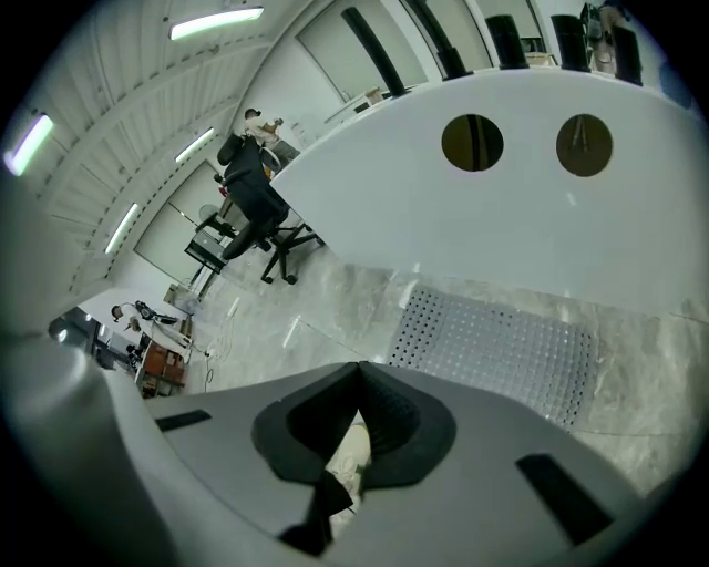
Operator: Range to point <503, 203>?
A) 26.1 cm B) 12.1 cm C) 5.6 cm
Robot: A) 26.1 cm
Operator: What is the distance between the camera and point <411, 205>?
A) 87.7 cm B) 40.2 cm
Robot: B) 40.2 cm
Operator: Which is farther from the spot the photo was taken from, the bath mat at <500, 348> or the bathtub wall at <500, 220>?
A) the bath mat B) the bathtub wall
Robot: A) the bath mat
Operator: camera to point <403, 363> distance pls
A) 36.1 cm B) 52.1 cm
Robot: B) 52.1 cm
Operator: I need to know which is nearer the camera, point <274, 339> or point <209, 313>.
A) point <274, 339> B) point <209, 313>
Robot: A) point <274, 339>
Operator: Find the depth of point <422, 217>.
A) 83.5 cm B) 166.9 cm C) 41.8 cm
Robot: C) 41.8 cm
